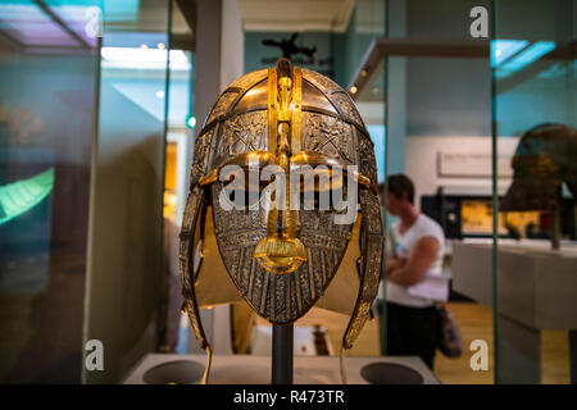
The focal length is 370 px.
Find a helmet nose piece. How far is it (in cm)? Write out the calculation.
Pixel: (280, 254)
Endpoints: (254, 253), (305, 255)
Size in the image = sqrt((305 - 254)**2 + (255 - 253)**2) = 51 px
True size ~ 5.3 cm
Distance = focal length * true size / size in the image = 370 * 5.3 / 51 = 38.5 cm
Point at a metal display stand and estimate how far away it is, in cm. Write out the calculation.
Pixel: (282, 354)
Endpoints: (281, 383), (284, 324)
Size in the image = sqrt((284 - 281)**2 + (383 - 324)**2) = 59 px
True size ~ 7.6 cm
Distance = focal length * true size / size in the image = 370 * 7.6 / 59 = 47.7 cm
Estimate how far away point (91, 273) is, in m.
0.626
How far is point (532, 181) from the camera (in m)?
0.708
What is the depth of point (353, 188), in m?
0.440
